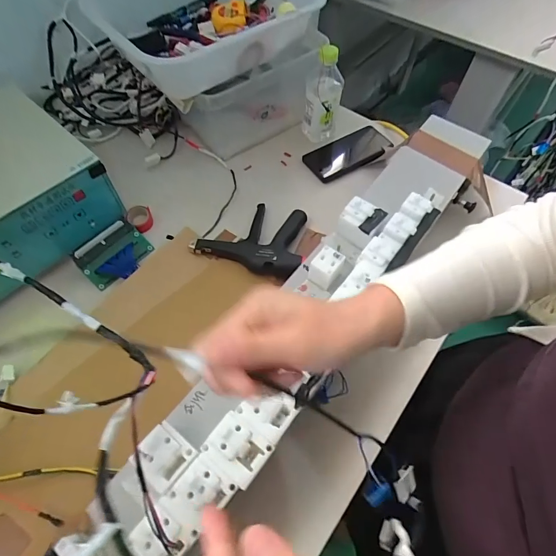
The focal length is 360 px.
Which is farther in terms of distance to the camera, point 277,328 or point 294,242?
point 294,242

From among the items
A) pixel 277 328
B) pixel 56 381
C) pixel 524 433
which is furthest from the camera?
pixel 56 381

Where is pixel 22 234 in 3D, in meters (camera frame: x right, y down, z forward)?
(-0.350, -0.059, 0.493)

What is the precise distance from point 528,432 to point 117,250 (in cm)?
55.7

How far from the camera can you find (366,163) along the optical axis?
0.67 m

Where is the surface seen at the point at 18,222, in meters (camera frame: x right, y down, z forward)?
(-0.345, -0.074, 0.478)

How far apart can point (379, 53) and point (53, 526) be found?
2.19 m

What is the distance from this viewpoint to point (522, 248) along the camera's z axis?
11.97 inches

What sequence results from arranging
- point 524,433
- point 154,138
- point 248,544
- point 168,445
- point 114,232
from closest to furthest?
point 248,544 → point 524,433 → point 168,445 → point 114,232 → point 154,138

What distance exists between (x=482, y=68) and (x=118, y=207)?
97.4 centimetres

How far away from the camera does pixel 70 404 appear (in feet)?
0.88

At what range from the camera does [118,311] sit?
0.59m

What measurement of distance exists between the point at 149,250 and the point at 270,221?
0.21m

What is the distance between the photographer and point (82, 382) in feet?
1.56

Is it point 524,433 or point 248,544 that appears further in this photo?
point 524,433

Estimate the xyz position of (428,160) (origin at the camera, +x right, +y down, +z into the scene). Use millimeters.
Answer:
(245, -191, 591)

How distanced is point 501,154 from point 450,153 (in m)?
0.62

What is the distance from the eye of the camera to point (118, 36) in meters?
0.49

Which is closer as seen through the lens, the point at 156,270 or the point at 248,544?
the point at 248,544

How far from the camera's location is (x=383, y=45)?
1831 millimetres

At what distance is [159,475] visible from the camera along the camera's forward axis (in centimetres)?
32.7

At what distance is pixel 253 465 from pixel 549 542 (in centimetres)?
24.0

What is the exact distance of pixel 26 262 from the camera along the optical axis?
52.2cm
